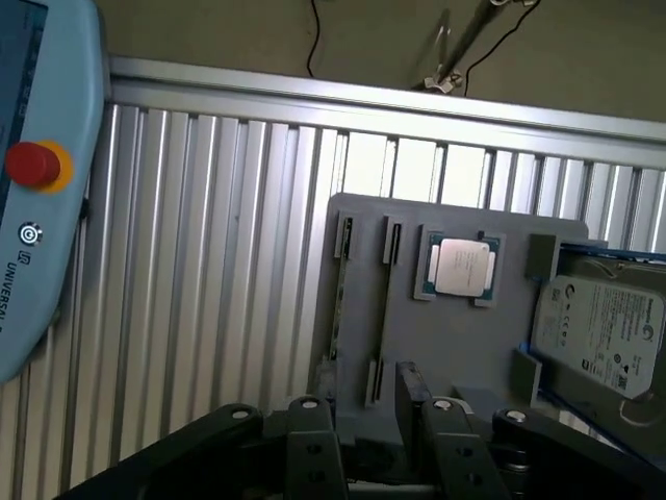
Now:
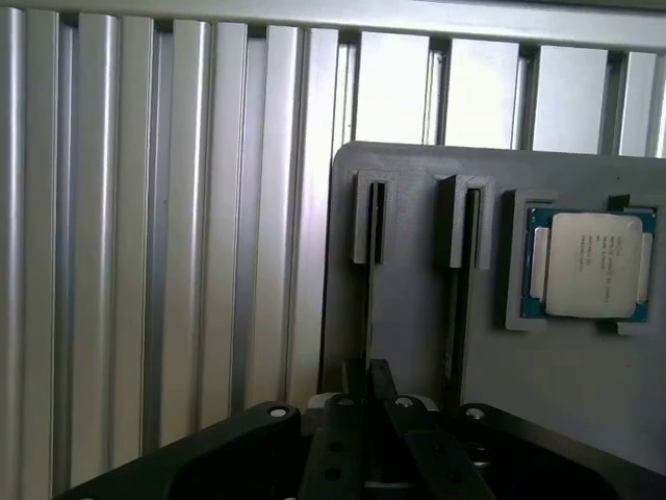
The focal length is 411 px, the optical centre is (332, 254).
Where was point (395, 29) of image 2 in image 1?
[368, 132]
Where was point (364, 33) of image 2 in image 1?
[351, 133]
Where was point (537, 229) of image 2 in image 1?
[433, 246]
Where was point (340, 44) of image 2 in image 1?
[338, 136]
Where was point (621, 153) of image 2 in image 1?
[490, 206]
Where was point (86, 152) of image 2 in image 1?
[197, 190]
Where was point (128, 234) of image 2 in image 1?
[216, 235]
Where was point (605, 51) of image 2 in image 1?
[483, 149]
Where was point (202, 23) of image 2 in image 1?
[264, 123]
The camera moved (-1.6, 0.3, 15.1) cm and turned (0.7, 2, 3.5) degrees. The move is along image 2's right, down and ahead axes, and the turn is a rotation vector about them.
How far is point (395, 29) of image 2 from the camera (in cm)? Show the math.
In image 1: (368, 132)
Lens distortion: small
Without the rotation = (368, 132) rotated by (-0.7, -2, -3.5) degrees = (346, 136)
Disparity in y = 136 - 29 = 107 px
Pixels from centre = 136 - 254 = -118 px
Depth = (focal length * move down - pixels from centre * move ahead) / disparity = (411 * 0.3 - (-118) * 15.1) / 107 = (123.3 - (-1781.8)) / 107 = 1905.1 / 107 = 17.8 cm
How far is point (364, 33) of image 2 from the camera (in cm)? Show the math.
In image 1: (351, 133)
Lens distortion: small
Without the rotation = (351, 133) rotated by (-0.7, -2, -3.5) degrees = (329, 138)
Disparity in y = 138 - 33 = 105 px
Pixels from centre = 138 - 254 = -116 px
Depth = (focal length * move down - pixels from centre * move ahead) / disparity = (411 * 0.3 - (-116) * 15.1) / 105 = (123.3 - (-1751.6)) / 105 = 1874.9 / 105 = 17.9 cm
